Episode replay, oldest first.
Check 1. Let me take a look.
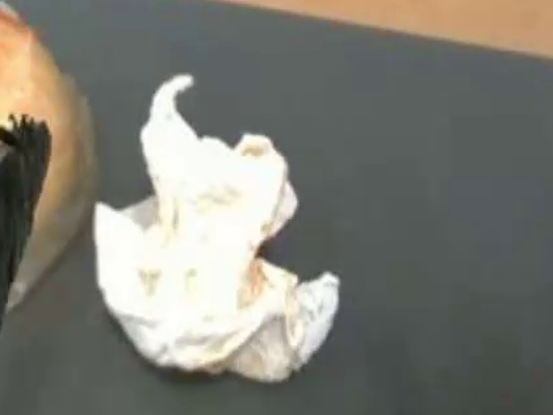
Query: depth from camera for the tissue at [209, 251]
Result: The camera is 177mm from the tissue at [209, 251].
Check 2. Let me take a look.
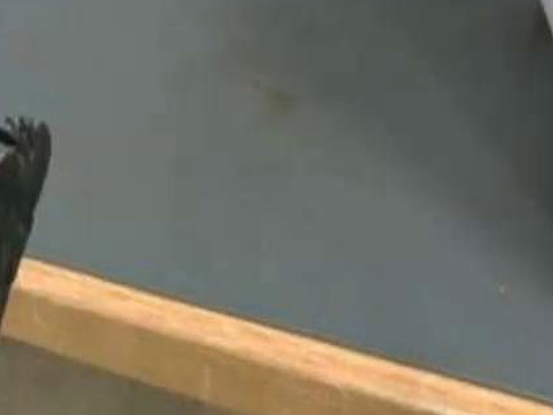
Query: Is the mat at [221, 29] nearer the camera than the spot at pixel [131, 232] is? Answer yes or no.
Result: no
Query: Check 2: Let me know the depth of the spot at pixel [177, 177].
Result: It's roughly 281mm from the lens.
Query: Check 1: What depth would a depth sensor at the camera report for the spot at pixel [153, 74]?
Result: The camera is 266mm from the spot at pixel [153, 74].
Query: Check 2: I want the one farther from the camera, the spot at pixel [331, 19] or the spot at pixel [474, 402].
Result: It's the spot at pixel [331, 19].
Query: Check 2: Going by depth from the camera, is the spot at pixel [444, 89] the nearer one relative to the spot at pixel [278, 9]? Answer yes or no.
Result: yes
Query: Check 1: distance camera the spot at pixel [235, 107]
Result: About 251mm.
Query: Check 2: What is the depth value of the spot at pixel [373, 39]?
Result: 375mm.
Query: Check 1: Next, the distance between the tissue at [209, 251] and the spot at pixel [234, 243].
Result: I'd say 7mm.
